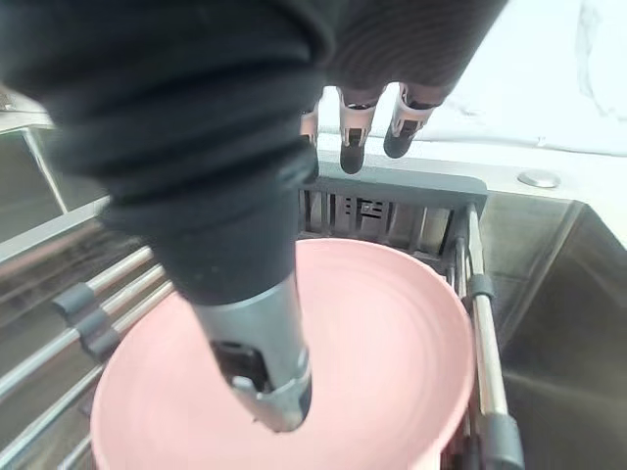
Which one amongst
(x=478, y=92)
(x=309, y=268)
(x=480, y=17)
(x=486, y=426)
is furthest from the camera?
(x=478, y=92)

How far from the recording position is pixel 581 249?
213mm

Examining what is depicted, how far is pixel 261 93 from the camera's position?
0.043 meters

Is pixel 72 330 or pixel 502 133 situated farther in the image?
pixel 502 133

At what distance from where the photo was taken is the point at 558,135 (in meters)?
0.331

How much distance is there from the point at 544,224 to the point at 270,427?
26.2 centimetres

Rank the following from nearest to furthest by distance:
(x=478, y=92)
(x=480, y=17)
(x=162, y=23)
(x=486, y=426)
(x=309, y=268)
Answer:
(x=162, y=23) < (x=480, y=17) < (x=486, y=426) < (x=309, y=268) < (x=478, y=92)

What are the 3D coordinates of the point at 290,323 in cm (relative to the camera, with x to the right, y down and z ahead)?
(-0.3, 1.7, 6.6)

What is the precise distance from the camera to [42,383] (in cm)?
15.3

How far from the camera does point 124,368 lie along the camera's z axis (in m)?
0.159

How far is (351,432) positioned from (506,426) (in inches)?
3.20

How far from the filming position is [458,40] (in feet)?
0.225

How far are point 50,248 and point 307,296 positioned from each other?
0.175 m

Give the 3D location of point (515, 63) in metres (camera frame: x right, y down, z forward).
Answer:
(0.227, -0.198, 0.317)

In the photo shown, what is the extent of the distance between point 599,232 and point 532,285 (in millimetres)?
79

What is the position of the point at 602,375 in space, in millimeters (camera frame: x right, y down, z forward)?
(168, 73, 165)

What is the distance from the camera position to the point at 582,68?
300 millimetres

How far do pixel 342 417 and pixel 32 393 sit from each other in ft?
0.530

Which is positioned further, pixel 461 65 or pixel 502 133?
pixel 502 133

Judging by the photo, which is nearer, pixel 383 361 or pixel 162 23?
pixel 162 23

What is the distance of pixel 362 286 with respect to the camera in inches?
8.50

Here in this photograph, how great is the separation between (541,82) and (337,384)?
377 mm

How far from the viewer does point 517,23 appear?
0.303 m
